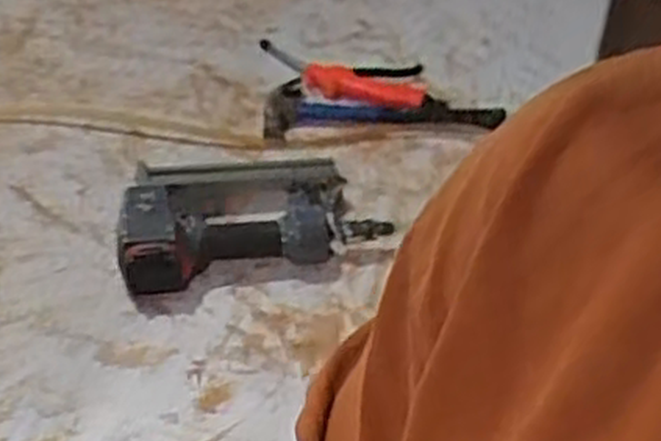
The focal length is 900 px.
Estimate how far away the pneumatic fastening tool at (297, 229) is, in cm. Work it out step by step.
Edge pixels: (116, 234), (393, 222)
True span across the view ≈ 28.2 cm
Span in the image = √((393 - 116)² + (234 - 222)²) = 277 px
Depth = focal length · true span / span in the image = 900 · 28.2 / 277 = 91.6 cm
